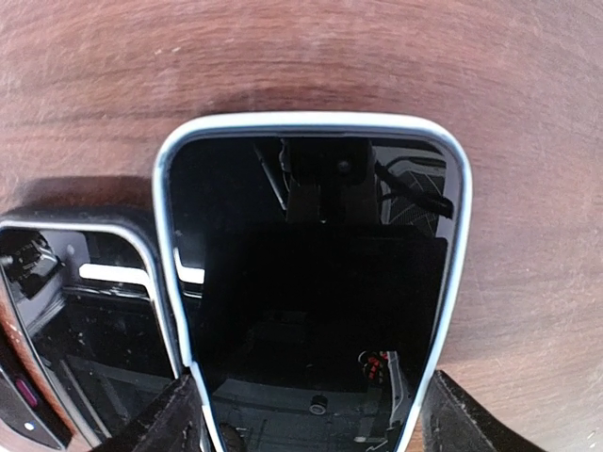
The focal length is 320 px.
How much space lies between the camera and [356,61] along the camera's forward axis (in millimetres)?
72

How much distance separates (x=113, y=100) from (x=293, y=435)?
12.1 centimetres

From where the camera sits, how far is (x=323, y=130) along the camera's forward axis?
6.8 centimetres

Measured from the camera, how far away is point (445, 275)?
76 mm

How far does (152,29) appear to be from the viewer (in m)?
0.069

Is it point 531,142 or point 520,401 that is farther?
point 520,401

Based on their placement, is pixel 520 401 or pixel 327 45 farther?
pixel 520 401

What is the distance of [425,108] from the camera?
75 millimetres

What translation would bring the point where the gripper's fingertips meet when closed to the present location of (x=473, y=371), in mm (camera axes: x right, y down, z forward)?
(63, 2, 10)

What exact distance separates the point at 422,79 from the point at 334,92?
23 millimetres

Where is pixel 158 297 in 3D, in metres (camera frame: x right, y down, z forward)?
(-0.039, 0.019, 0.077)

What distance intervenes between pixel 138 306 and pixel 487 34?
12.3cm

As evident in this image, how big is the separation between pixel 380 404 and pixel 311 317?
41mm

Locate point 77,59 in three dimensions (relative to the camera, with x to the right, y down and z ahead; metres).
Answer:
(-0.069, -0.049, 0.070)

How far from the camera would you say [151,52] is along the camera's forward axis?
0.071m

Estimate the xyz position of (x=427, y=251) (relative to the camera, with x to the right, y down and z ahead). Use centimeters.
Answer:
(3.0, 0.7, 7.5)

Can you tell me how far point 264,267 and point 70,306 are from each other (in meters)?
0.068

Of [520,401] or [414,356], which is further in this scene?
[520,401]

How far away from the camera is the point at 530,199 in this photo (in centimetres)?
8.1

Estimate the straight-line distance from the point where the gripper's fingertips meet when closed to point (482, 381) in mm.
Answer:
71

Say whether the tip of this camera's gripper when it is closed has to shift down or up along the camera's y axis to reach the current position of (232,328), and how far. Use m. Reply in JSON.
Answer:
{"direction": "up", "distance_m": 0.027}

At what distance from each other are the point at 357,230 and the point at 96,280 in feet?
0.243

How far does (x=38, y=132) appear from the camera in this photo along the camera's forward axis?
77 mm

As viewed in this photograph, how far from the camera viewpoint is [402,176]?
2.82 inches

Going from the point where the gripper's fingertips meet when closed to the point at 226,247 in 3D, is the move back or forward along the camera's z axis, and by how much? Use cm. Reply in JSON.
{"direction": "back", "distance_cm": 1.7}
